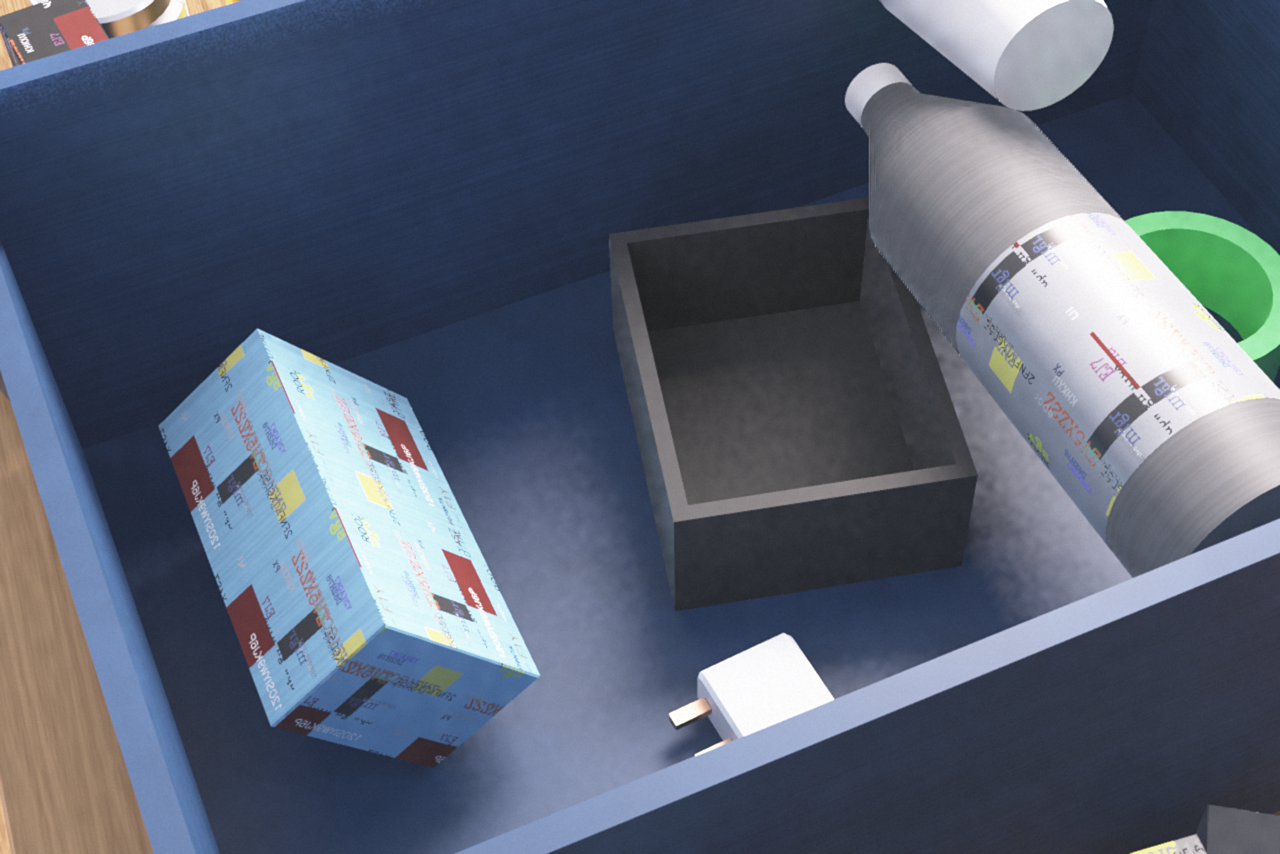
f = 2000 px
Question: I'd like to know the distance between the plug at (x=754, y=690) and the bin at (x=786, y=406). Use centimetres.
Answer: I'd say 17.1 centimetres.

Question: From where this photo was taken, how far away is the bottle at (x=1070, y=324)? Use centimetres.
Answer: Roughly 77.9 centimetres.

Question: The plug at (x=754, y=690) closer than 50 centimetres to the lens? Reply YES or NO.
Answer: NO

